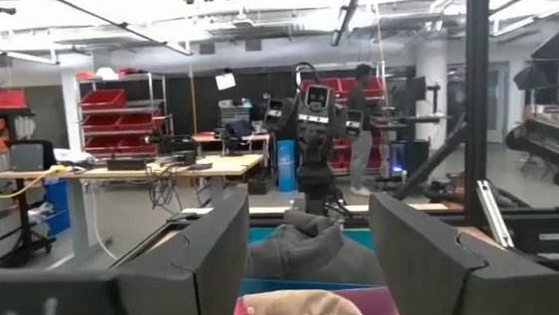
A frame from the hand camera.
**Is the spot at pixel 82,175 more remote from the camera than the spot at pixel 0,209?
a. No b. Yes**
a.

**the spot at pixel 391,113 vs the spot at pixel 281,257, which is further away
a. the spot at pixel 391,113 b. the spot at pixel 281,257**
a.

**The spot at pixel 386,121 is how far from the camera?
a. 225 centimeters b. 416 centimeters c. 769 centimeters**
b.

**Tell me the distance from the camera to the spot at pixel 469,70.
a. 69 centimeters b. 32 centimeters c. 47 centimeters**
a.

